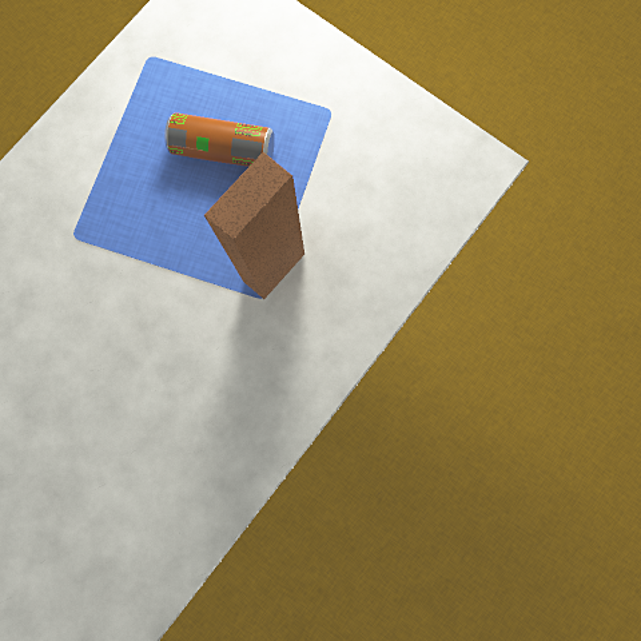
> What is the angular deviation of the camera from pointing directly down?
10°.
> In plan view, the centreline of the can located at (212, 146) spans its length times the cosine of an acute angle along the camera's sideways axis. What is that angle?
10°.
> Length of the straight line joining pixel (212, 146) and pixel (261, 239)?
23.4 centimeters.
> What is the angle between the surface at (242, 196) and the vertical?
90°.
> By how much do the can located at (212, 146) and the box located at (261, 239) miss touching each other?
8.9 centimeters.
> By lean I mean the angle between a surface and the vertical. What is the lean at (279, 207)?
0°.
